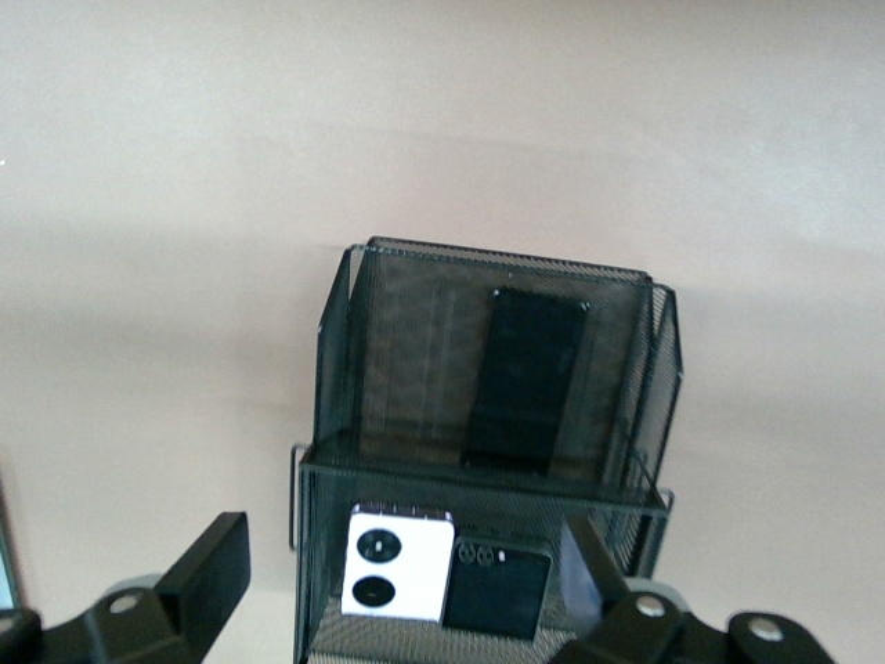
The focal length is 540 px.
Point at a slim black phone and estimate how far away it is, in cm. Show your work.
Location: (526, 376)
Edges: (478, 372), (568, 390)
Size in the image = sqrt((568 - 478)^2 + (390 - 372)^2) = 92 px
Physical size: about 8.2 cm
Distance from the camera = focal length * physical size / size in the image = 540 * 8.2 / 92 = 48.1 cm
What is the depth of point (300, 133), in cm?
43.7
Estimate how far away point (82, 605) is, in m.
0.591
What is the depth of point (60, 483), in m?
0.547
